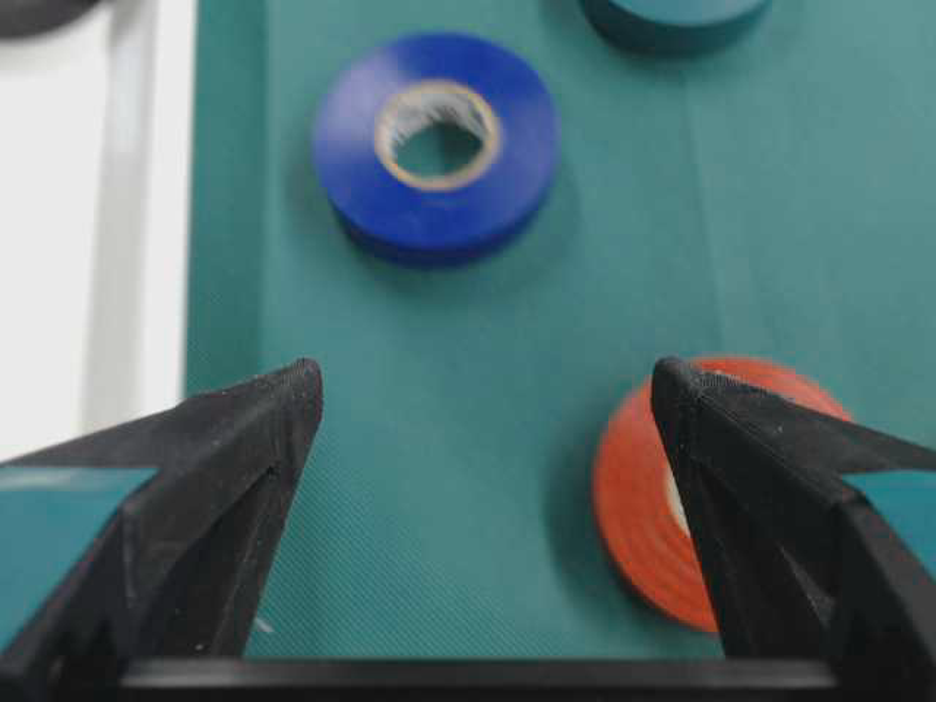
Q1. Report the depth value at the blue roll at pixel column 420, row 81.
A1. 29.3 centimetres

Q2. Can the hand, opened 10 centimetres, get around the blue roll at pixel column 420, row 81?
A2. Yep

